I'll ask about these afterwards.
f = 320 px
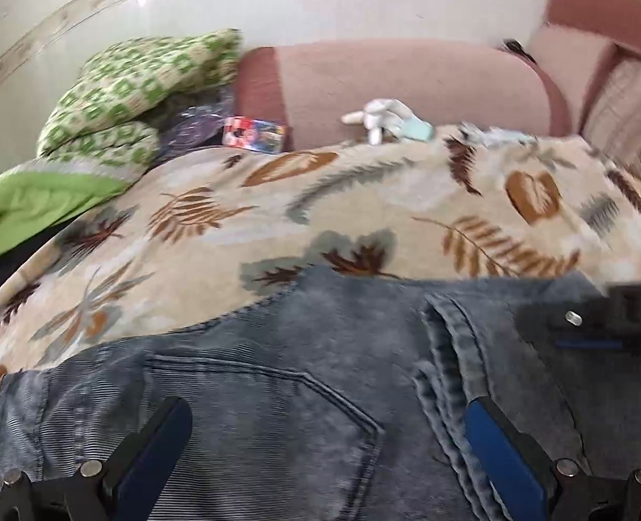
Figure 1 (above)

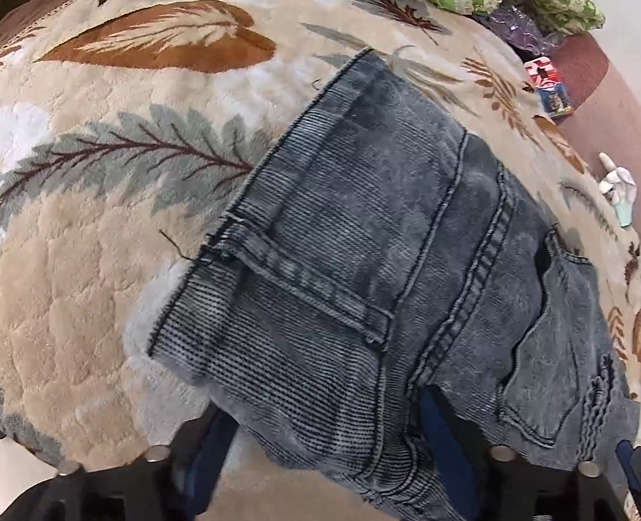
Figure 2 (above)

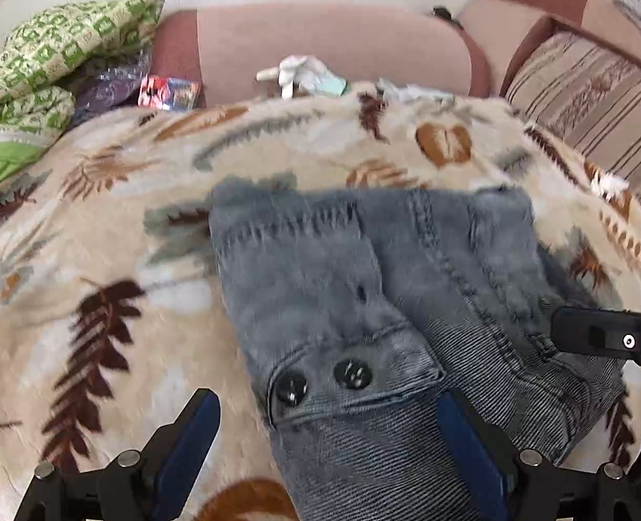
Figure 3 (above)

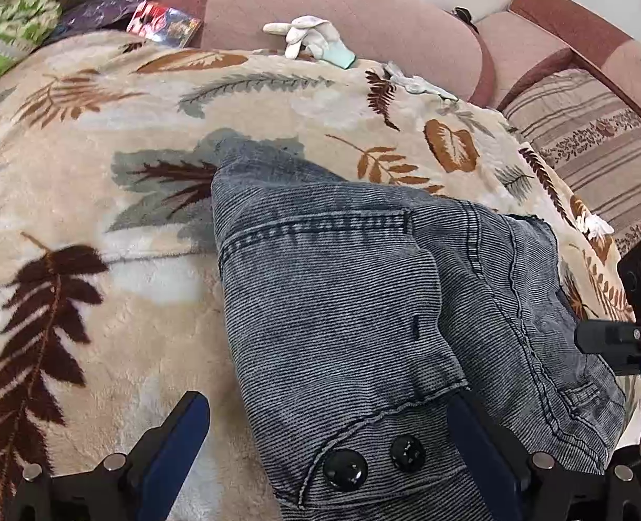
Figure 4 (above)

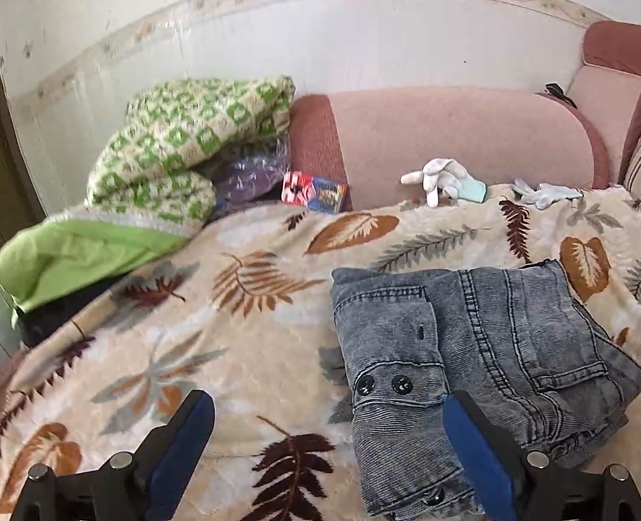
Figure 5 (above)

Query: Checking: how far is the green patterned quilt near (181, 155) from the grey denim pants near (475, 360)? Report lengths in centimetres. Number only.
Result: 53.3
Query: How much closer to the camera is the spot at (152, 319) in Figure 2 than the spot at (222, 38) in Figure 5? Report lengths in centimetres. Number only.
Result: 56.3
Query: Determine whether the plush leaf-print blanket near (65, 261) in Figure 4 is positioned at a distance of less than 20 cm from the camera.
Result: Yes
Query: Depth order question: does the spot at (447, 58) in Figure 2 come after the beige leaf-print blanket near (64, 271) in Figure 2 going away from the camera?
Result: Yes
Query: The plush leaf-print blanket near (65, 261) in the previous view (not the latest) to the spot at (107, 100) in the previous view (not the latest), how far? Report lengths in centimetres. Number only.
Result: 20.4
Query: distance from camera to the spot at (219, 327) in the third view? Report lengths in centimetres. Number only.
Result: 18.7
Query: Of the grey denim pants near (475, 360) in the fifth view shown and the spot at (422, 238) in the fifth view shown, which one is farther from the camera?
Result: spot at (422, 238) in the fifth view shown
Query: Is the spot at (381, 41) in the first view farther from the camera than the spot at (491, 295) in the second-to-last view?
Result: Yes
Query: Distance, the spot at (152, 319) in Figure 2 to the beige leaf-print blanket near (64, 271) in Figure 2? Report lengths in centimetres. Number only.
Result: 4.6
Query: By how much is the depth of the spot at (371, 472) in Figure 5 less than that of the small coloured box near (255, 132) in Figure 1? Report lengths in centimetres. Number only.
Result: 40.8
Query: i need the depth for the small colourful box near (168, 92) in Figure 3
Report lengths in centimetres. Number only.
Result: 48.5
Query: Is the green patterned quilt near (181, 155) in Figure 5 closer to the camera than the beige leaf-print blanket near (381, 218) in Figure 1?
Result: No
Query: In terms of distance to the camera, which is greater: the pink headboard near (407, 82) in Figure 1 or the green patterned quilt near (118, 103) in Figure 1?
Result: pink headboard
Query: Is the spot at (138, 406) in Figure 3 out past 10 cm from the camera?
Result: Yes
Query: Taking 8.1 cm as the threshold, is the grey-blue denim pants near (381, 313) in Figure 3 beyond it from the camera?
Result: Yes
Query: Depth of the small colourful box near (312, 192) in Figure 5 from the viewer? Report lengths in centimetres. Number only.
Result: 59.1
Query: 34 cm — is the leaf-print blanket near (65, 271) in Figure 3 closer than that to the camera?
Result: Yes
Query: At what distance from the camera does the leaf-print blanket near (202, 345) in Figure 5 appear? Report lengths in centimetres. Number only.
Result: 32.8
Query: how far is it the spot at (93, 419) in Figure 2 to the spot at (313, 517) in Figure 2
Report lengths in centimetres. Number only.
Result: 10.4
